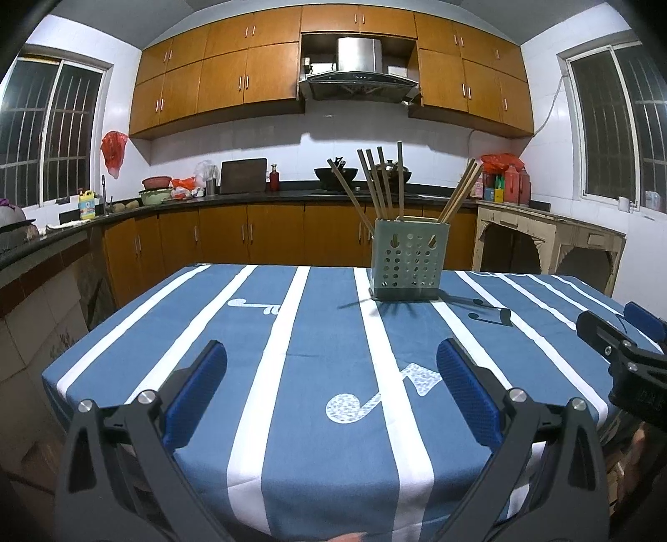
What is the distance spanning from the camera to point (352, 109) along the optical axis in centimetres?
186.8

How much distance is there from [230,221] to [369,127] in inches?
53.93

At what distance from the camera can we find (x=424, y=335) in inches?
13.46

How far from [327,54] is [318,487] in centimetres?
259.0

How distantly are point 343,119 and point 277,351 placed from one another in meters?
2.120

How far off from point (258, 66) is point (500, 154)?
2.282 meters

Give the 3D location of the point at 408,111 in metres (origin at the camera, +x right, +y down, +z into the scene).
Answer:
(0.656, -1.394, 1.848)

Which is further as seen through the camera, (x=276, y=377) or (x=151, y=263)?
(x=151, y=263)

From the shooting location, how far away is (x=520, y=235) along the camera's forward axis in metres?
1.578

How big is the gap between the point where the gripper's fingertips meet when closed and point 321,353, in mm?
188

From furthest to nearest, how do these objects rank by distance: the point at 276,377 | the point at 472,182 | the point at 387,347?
the point at 472,182, the point at 387,347, the point at 276,377

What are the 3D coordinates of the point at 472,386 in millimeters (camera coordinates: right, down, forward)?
(54, 44, 81)

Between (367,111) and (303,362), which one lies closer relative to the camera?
(303,362)

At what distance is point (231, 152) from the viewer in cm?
199.0

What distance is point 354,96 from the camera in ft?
5.688

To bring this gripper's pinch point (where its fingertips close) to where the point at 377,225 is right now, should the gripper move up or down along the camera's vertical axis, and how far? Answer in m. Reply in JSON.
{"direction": "up", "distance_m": 0.111}

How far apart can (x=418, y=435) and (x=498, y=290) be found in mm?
453

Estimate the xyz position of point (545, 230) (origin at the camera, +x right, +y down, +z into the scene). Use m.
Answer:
(0.950, -0.186, 0.841)

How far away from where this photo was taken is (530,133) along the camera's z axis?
150.4 cm

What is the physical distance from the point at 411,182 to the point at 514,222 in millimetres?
1122

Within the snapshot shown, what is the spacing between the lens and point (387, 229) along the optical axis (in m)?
0.410

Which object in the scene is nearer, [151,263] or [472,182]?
[472,182]

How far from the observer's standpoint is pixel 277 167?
6.677 ft

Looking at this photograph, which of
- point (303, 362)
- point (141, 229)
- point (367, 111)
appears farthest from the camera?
point (367, 111)

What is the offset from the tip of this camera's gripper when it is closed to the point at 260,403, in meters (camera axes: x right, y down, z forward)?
(-0.071, 0.094, 0.090)

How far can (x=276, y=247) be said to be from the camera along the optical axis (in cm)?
167.5

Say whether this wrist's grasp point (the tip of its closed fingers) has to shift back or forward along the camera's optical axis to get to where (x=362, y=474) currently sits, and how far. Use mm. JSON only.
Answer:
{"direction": "forward", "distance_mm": 20}
